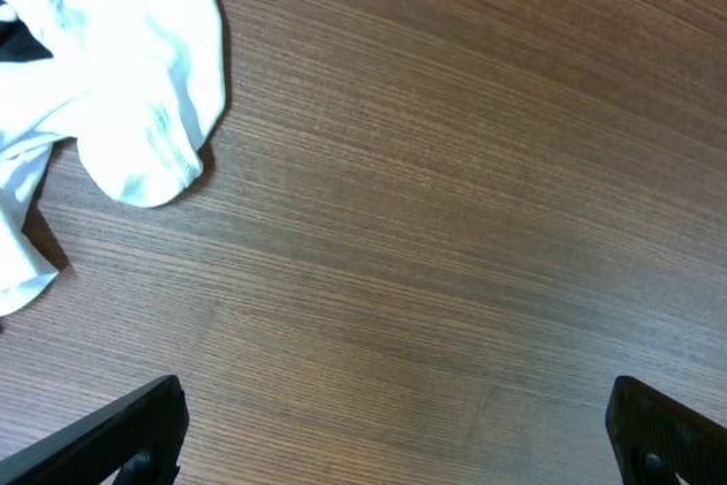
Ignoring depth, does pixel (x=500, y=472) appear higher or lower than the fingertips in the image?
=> lower
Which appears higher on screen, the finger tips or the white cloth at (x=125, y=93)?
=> the white cloth at (x=125, y=93)
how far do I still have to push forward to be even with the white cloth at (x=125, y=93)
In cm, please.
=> 15.0 centimeters
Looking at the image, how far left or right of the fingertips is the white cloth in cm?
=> 13.3 centimeters to the left
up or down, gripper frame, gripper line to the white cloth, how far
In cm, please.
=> 4.5 centimeters up
